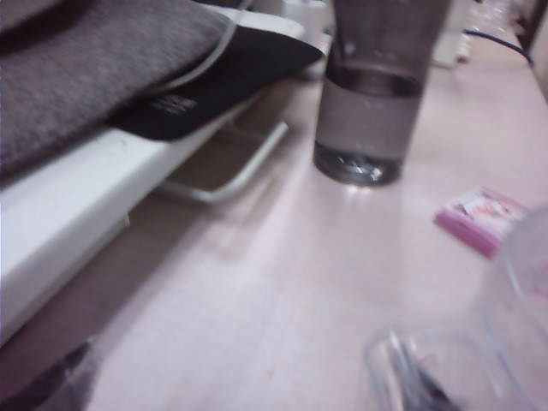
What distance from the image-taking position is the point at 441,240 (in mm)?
242

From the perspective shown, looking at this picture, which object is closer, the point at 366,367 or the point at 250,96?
the point at 366,367

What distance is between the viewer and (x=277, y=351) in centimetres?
17.6

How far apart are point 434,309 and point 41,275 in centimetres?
17.6

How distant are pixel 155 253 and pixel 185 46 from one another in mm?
135

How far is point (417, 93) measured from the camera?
9.90 inches

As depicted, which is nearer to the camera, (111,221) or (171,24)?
(111,221)

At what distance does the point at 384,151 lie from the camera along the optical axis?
0.273 meters

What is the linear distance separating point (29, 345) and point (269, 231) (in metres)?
0.131

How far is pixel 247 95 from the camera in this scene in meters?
0.249

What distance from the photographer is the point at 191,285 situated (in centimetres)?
20.2

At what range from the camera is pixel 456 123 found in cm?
38.3

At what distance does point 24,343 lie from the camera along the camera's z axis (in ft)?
0.559

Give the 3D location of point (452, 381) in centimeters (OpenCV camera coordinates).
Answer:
(7.4, 7.6, 17.0)

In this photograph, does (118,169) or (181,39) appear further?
(181,39)

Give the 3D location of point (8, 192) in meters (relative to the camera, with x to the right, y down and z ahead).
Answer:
(-0.110, -0.006, 0.157)

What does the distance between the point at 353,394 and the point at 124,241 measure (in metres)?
0.147

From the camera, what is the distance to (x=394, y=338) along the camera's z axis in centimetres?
18.4

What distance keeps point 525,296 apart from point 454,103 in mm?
278

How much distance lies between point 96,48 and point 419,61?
0.649 feet

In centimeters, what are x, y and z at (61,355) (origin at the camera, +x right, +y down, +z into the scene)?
(-9.5, 6.4, 16.8)
